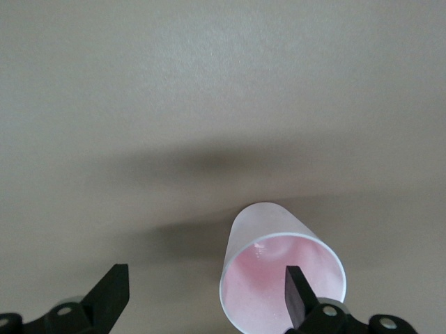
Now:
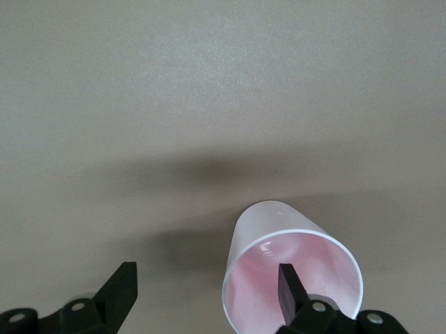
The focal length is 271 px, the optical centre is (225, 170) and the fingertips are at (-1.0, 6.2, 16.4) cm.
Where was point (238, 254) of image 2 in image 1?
[235, 254]
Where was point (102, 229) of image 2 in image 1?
[103, 224]
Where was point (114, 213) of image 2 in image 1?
[115, 208]
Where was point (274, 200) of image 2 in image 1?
[270, 202]
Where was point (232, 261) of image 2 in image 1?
[229, 260]
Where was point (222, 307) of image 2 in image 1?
[220, 301]
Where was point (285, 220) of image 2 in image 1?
[279, 224]
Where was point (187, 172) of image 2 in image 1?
[185, 166]
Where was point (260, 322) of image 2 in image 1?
[254, 314]
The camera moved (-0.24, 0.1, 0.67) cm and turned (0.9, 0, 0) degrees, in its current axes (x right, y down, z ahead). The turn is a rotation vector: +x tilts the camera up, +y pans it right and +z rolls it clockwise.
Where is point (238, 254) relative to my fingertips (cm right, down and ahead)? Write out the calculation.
Match in image 1: (235, 254)
Lens distortion: small
With the camera's turn undone = (235, 254) rotated by (-0.9, 0, 0) degrees = (235, 259)
Shift in y = 259 − 254 = 5 px, too small to triangulate
Depth ≈ 14.3 cm
Right of the camera = (x − centre x) × depth / focal length = (238 − 225) × 14.3 / 271 = 0.7 cm
Down from the camera = (y − centre y) × depth / focal length = (254 − 170) × 14.3 / 271 = 4.4 cm
From the fingertips = (right, down, depth) − fingertips = (0.7, 4.4, 14.3) − (-1.0, 6.2, 16.4) = (1.7, -1.8, -2.1) cm
Is that point where the fingertips would close? no
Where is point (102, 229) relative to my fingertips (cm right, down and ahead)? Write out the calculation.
Match in image 1: (103, 224)
Lens distortion: small
With the camera's turn undone = (103, 224) rotated by (-0.9, 0, 0) degrees = (103, 228)
Shift in x = 103 − 102 = 1 px, too small to triangulate
Depth ≈ 21.9 cm
Right of the camera = (x − centre x) × depth / focal length = (102 − 225) × 21.9 / 271 = -9.9 cm
Down from the camera = (y − centre y) × depth / focal length = (229 − 170) × 21.9 / 271 = 4.8 cm
From the fingertips = (right, down, depth) − fingertips = (-9.9, 4.8, 21.9) − (-1.0, 6.2, 16.4) = (-8.9, -1.4, 5.5) cm
Is that point where the fingertips would close? no
